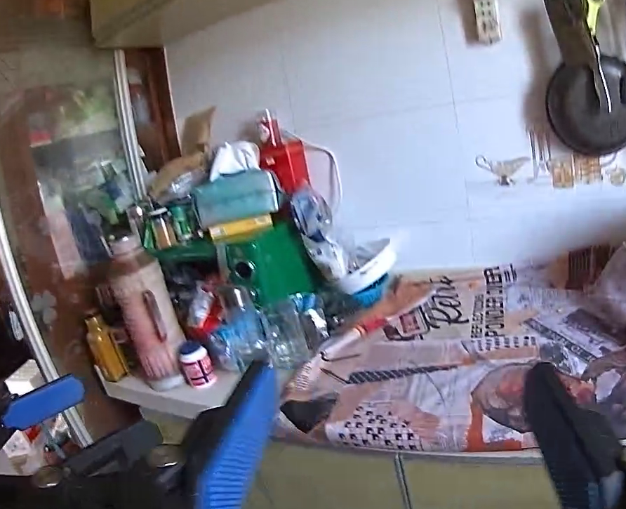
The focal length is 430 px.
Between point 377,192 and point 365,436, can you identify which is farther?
point 377,192

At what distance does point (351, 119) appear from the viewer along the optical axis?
103.5 centimetres

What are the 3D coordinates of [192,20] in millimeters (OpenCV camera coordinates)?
(-356, -629, 1028)

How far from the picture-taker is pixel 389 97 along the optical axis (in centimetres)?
97.4

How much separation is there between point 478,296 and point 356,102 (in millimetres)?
555

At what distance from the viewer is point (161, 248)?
41.12 inches

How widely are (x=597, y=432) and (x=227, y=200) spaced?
3.175 ft

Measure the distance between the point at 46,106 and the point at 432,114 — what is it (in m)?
0.994

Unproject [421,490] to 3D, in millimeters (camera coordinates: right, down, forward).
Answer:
(170, 405, 644)

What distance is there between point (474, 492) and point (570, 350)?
300 mm

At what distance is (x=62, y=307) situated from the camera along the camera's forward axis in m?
0.976

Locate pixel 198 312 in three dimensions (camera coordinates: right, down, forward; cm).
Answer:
(-23.9, 11.5, 86.4)

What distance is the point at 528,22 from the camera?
76.4 centimetres

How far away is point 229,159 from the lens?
39.75 inches

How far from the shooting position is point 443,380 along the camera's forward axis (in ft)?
2.225

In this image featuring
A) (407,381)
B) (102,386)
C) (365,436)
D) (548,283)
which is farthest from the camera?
(102,386)

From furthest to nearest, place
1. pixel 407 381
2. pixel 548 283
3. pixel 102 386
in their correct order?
1. pixel 102 386
2. pixel 548 283
3. pixel 407 381

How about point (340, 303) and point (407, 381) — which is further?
point (340, 303)

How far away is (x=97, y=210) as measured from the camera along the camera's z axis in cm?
110.6

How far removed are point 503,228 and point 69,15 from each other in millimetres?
1306

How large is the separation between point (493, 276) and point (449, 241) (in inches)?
5.48

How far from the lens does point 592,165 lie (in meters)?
0.806

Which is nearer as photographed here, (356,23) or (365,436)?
(365,436)
